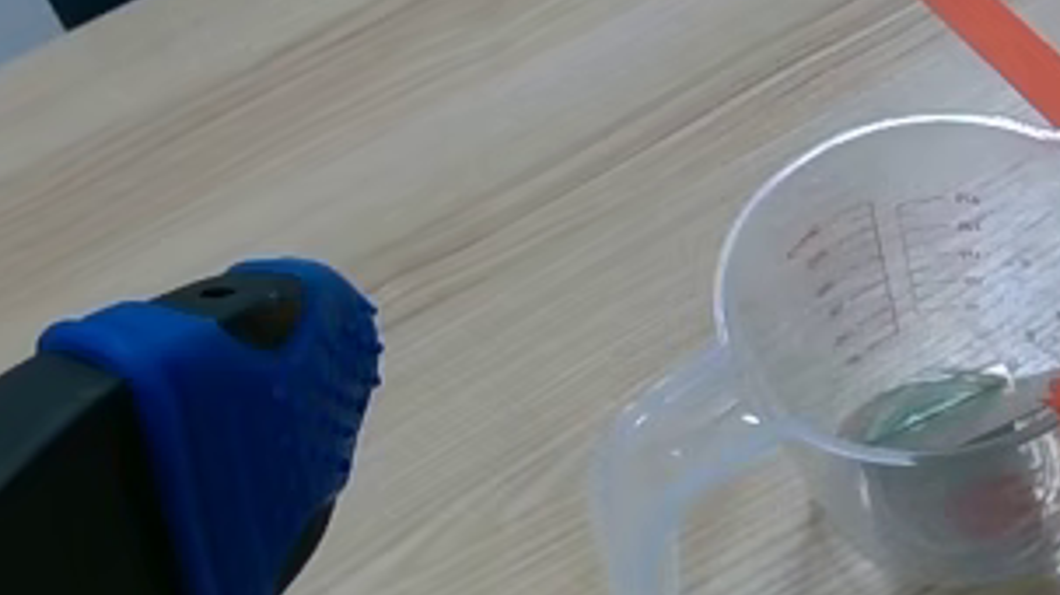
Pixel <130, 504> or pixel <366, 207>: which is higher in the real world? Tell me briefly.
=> Pixel <130, 504> is higher.
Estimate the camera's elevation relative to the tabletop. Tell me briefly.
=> The camera is at 32.2 cm.
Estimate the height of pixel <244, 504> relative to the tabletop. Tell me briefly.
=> Its height is 24.0 cm.
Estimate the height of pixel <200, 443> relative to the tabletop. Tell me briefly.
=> It's 24.8 cm up.
